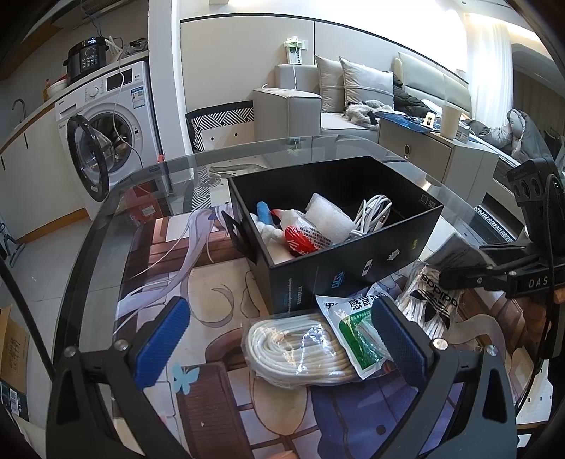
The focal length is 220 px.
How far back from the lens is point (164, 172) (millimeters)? 408 millimeters
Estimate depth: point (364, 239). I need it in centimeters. 13.4 centimeters
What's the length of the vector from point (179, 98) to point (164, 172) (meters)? 0.928 meters
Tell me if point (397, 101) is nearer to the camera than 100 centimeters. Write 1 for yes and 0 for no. 0
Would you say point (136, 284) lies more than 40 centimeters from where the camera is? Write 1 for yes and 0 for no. 0
